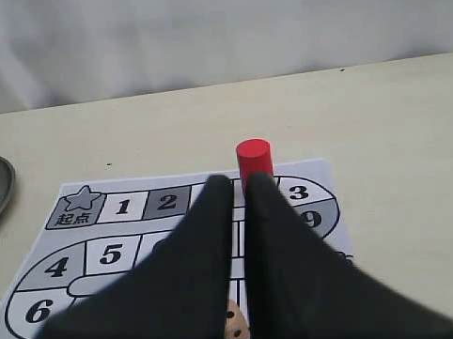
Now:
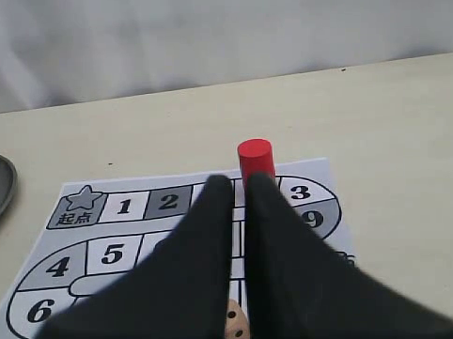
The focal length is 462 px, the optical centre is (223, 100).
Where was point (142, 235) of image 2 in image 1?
[141, 235]
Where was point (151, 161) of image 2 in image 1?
[150, 162]
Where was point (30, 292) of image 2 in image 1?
[29, 292]
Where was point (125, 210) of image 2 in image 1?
[124, 211]
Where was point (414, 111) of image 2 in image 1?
[413, 111]
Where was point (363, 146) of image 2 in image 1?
[362, 146]
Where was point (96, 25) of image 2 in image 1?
[95, 26]
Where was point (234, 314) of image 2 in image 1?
[232, 314]
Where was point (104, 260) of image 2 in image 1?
[103, 260]
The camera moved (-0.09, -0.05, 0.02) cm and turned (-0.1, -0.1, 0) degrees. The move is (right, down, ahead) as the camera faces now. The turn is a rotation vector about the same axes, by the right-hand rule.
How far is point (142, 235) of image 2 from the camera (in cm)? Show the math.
Same point in image 1: (141, 235)
Lens distortion: small
Without the rotation = (141, 235) rotated by (0.1, 0.1, 0) degrees = (142, 234)
Disparity in y = 234 - 235 = -1 px, too small to triangulate
Depth ≈ 44.5 cm
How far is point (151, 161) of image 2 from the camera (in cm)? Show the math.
Same point in image 1: (150, 162)
Lens distortion: small
Without the rotation = (150, 162) rotated by (0.1, 0.1, 0) degrees = (151, 161)
Disparity in x = 151 - 151 = 0 px, too small to triangulate
Depth ≈ 55.9 cm
